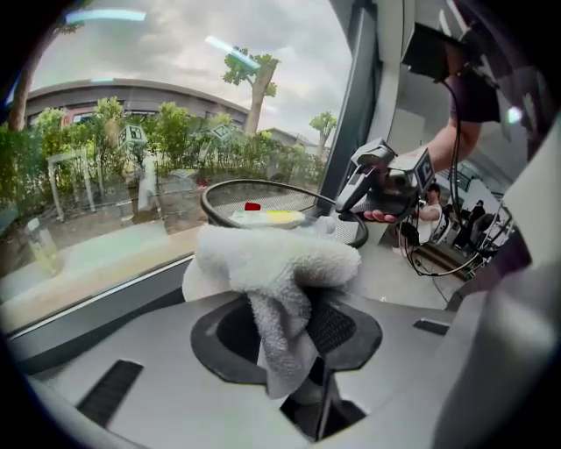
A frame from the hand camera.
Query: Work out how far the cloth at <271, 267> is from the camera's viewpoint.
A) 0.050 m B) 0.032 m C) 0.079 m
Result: C
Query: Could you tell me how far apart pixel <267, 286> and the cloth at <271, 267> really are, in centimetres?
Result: 1.1 cm
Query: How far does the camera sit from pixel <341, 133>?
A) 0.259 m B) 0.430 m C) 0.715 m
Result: C
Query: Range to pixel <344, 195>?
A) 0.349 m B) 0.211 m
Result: B
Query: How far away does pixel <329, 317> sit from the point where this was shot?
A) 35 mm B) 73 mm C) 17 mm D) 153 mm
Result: B
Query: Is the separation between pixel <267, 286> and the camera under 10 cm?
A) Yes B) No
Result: A
